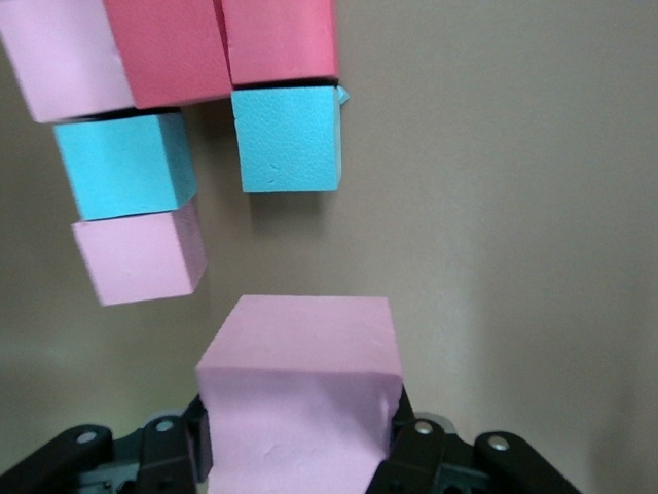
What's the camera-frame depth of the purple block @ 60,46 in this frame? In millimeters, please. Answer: 216 millimetres
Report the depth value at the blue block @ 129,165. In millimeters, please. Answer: 239 millimetres
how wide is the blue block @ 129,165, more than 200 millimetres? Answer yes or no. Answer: no
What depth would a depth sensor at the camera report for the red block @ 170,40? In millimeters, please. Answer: 217 millimetres
